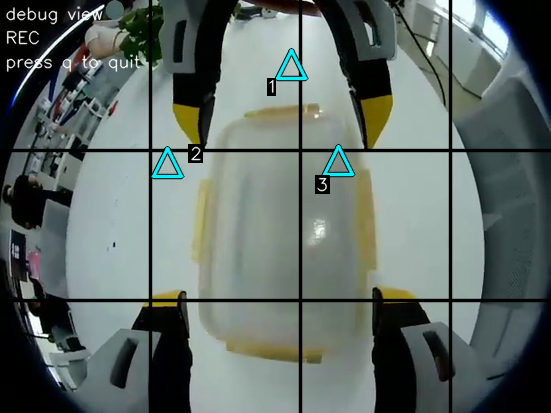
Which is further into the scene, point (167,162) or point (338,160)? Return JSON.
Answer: {"result": "point (167,162)"}
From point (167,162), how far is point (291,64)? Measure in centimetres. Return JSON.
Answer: {"result_cm": 26.6}
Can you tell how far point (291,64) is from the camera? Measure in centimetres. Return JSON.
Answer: {"result_cm": 24.9}
